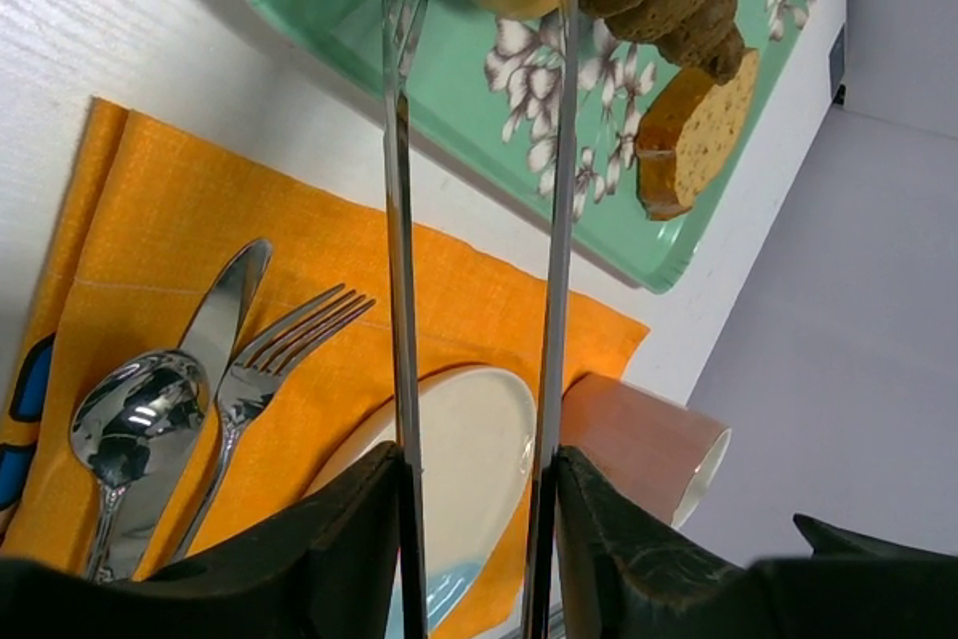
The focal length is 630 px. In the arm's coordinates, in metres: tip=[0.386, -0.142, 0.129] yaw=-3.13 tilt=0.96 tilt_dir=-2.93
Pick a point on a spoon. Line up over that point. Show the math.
Spoon: pixel (136, 417)
Going straight down, the gripper lands at: (478, 457)
Offset right in the image ≈ -0.036 m
Offset up in the image ≈ -0.013 m, ignoring height (the point only appears above the landing spot because of the viewpoint)
Image right, in the arm's axes = (cos(yaw), sin(yaw)) = (cos(-3.13), sin(-3.13)) = (-1.000, -0.012)
Image up, in the arm's axes = (-sin(yaw), cos(yaw)) = (0.012, -1.000)
Move = offset right × image right + offset up × image up = -0.036 × (-1.000, -0.012) + (-0.013) × (0.012, -1.000) = (0.036, 0.013) m
Target = tip + move = (0.386, -0.142) + (0.036, 0.013) = (0.422, -0.129) m
Length of the move = √(0.036² + 0.013²) = 0.038 m
Lined up before the move (within 0.02 m)? 0.038 ≥ 0.02, so no
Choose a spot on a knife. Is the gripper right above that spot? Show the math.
Knife: pixel (225, 308)
Going straight down, the gripper lands at: (478, 457)
Offset right in the image ≈ 0.005 m, ignoring height (the point only appears left of the landing spot because of the viewpoint)
Offset up in the image ≈ -0.002 m
Image right, in the arm's axes = (cos(yaw), sin(yaw)) = (cos(-3.13), sin(-3.13)) = (-1.000, -0.012)
Image up, in the arm's axes = (-sin(yaw), cos(yaw)) = (0.012, -1.000)
Move = offset right × image right + offset up × image up = 0.005 × (-1.000, -0.012) + (-0.002) × (0.012, -1.000) = (-0.005, 0.002) m
Target = tip + move = (0.386, -0.142) + (-0.005, 0.002) = (0.381, -0.140) m
Length of the move = √((-0.005)² + 0.002²) = 0.005 m
Lined up (within 0.02 m)? 0.005 < 0.02, so yes
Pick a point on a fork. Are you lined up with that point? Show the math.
Fork: pixel (273, 356)
Going straight down, the gripper lands at: (478, 457)
Offset right in the image ≈ 0.015 m, ignoring height (the point only appears left of the landing spot because of the viewpoint)
Offset up in the image ≈ -0.028 m, ignoring height (the point only appears above the landing spot because of the viewpoint)
Image right, in the arm's axes = (cos(yaw), sin(yaw)) = (cos(-3.13), sin(-3.13)) = (-1.000, -0.012)
Image up, in the arm's axes = (-sin(yaw), cos(yaw)) = (0.012, -1.000)
Move = offset right × image right + offset up × image up = 0.015 × (-1.000, -0.012) + (-0.028) × (0.012, -1.000) = (-0.015, 0.028) m
Target = tip + move = (0.386, -0.142) + (-0.015, 0.028) = (0.371, -0.114) m
Length of the move = √((-0.015)² + 0.028²) = 0.032 m
Lined up (within 0.02 m)? 0.032 ≥ 0.02, so no
